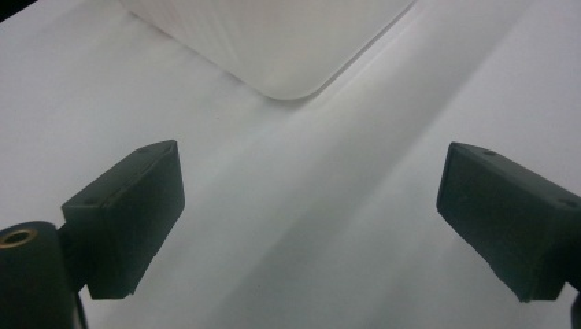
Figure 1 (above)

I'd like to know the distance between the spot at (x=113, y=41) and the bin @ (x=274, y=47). roughly 18.2 centimeters
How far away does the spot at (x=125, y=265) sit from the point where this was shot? Around 6.7 centimeters.
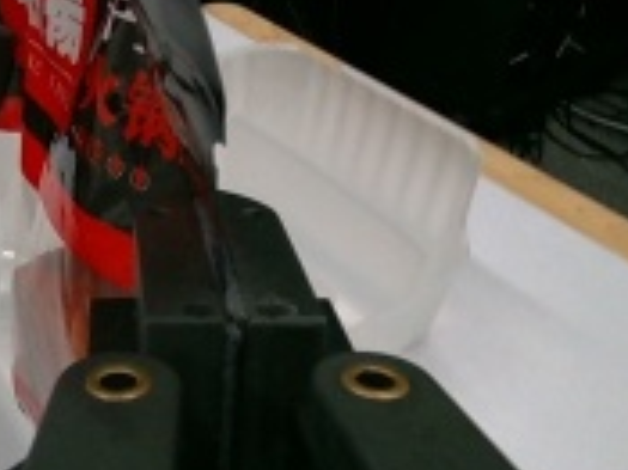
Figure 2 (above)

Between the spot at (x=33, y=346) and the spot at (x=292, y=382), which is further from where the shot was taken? The spot at (x=33, y=346) lies farther out.
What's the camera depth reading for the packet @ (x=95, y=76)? Maybe 9.8 centimeters.
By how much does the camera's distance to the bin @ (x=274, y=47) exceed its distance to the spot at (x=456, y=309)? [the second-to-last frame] 2.8 centimeters more distance.
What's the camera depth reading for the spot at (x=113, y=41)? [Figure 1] Looks like 23.9 centimeters.
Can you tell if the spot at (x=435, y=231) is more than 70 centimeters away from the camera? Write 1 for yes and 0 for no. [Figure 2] 0
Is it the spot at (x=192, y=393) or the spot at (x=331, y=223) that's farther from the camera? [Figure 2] The spot at (x=331, y=223) is the farther one.
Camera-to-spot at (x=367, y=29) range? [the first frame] Roughly 15.9 centimeters from the viewpoint.
